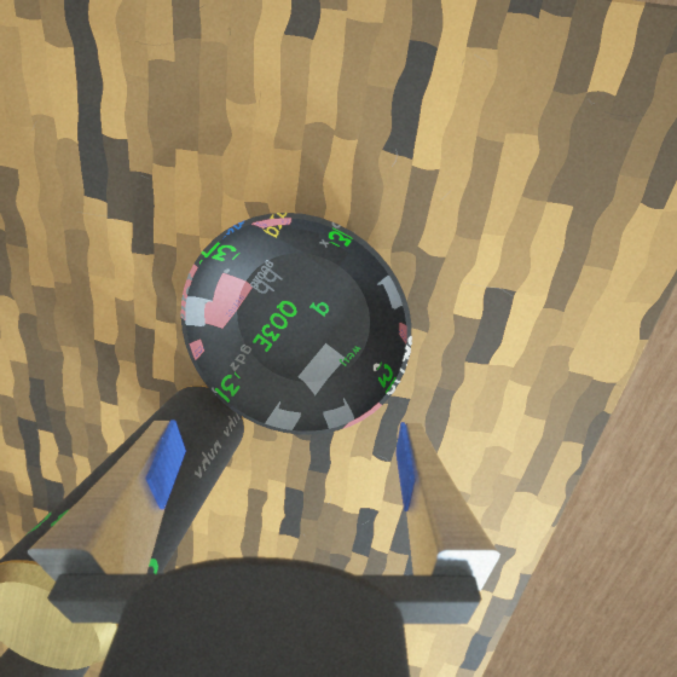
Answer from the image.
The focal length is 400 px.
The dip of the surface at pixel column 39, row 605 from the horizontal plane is 0°.
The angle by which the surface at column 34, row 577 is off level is 45°.
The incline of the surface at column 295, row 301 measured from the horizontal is 0°.
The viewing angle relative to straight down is 23°.
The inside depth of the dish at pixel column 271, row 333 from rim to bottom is 1 inch.
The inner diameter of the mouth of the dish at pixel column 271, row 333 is 5 inches.
